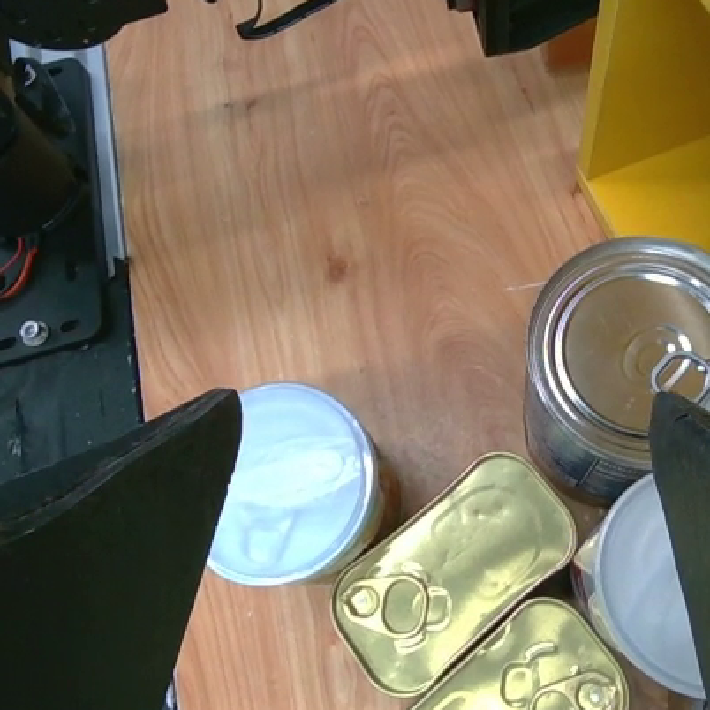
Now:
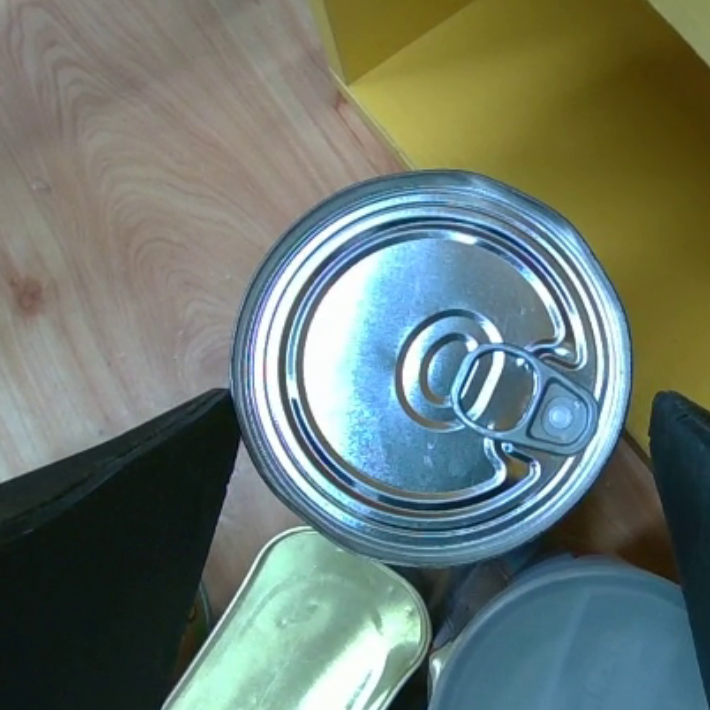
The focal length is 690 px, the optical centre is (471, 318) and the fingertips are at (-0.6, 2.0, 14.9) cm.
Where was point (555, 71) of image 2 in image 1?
out of view
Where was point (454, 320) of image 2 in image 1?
[663, 331]
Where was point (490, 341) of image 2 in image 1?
[683, 350]
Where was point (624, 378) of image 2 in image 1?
out of view
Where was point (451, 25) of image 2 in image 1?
[675, 153]
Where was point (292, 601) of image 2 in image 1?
[485, 500]
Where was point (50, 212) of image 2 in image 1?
[364, 219]
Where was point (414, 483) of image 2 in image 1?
[618, 417]
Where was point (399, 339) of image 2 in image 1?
[627, 335]
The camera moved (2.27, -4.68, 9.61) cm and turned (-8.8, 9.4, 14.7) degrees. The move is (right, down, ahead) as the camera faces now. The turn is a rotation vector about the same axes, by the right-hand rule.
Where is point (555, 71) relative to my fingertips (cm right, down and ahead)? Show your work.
Match in image 1: out of view, so can't triangulate
Depth by eye: about 27.0 cm
Right of the camera = (x - centre x) * depth / focal length = (555 - 471) * 27.0 / 690 = 3.3 cm
Down from the camera = (y - centre y) * depth / focal length = (71 - 318) * 27.0 / 690 = -9.7 cm
From the fingertips = (right, down, depth) - fingertips = (3.3, -9.7, 27.0) - (-0.6, 2.0, 14.9) = (3.9, -11.7, 12.1) cm
Would closing now pinch that exact spot? no
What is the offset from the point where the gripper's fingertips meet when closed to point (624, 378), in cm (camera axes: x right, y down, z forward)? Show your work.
Match in image 1: out of view, so can't triangulate
Depth by eye: about 14.4 cm
Right of the camera = (x - centre x) * depth / focal length = (624 - 471) * 14.4 / 690 = 3.2 cm
Down from the camera = (y - centre y) * depth / focal length = (378 - 318) * 14.4 / 690 = 1.3 cm
From the fingertips = (right, down, depth) - fingertips = (3.2, 1.3, 14.4) - (-0.6, 2.0, 14.9) = (3.8, -0.7, -0.5) cm
Would closing now pinch that exact spot? maybe
